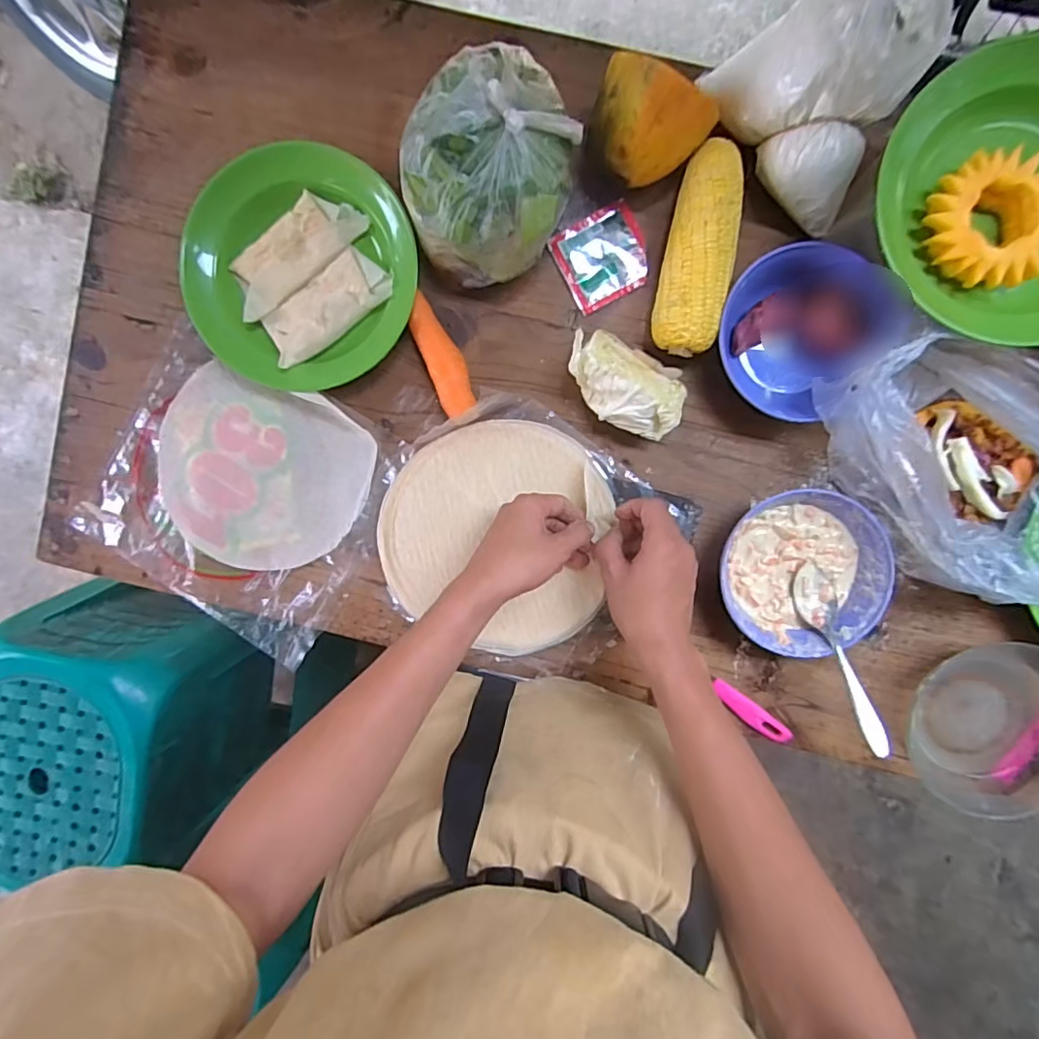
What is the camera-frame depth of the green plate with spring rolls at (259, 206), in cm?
52.1
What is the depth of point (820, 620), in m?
0.489
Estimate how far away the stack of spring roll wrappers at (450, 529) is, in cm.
54.4
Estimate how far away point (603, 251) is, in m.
0.526
